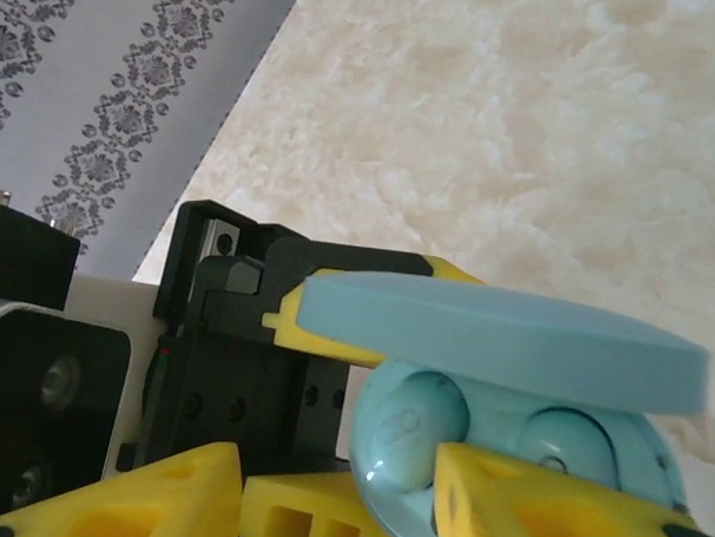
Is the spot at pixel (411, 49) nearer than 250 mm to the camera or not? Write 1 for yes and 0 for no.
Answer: 0
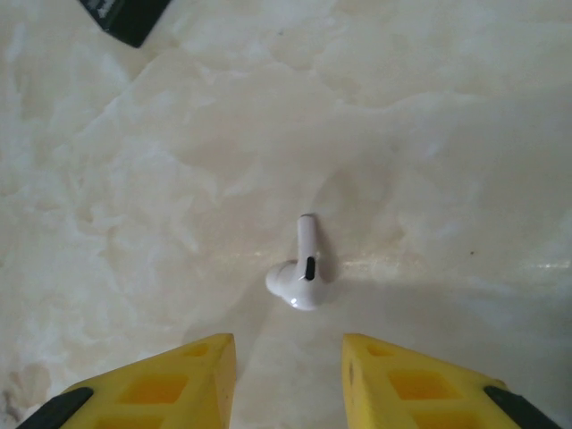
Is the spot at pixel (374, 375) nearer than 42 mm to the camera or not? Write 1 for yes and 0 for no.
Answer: 0
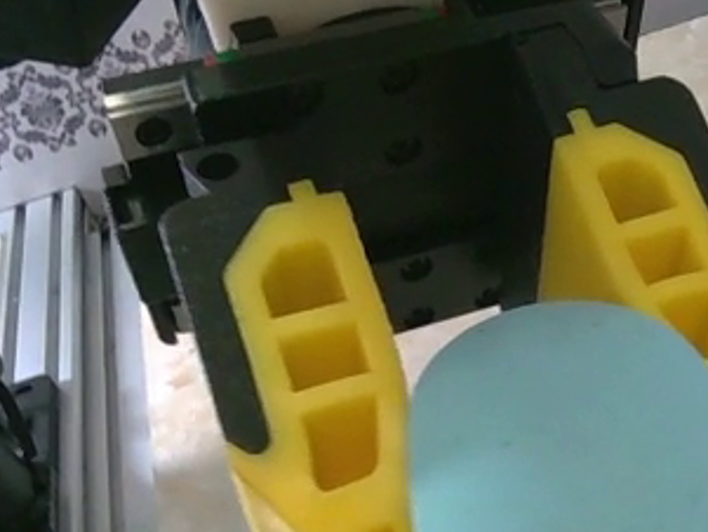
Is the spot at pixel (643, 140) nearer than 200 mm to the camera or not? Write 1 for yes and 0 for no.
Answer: 1
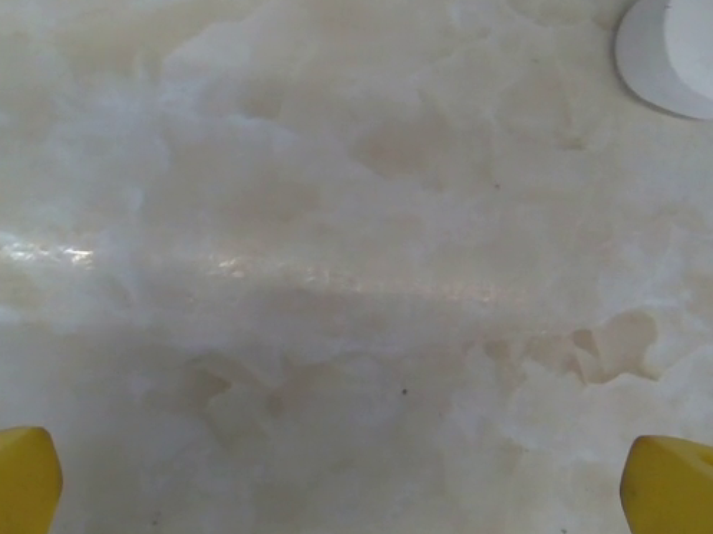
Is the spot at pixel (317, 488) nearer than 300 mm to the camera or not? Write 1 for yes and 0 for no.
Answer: 1
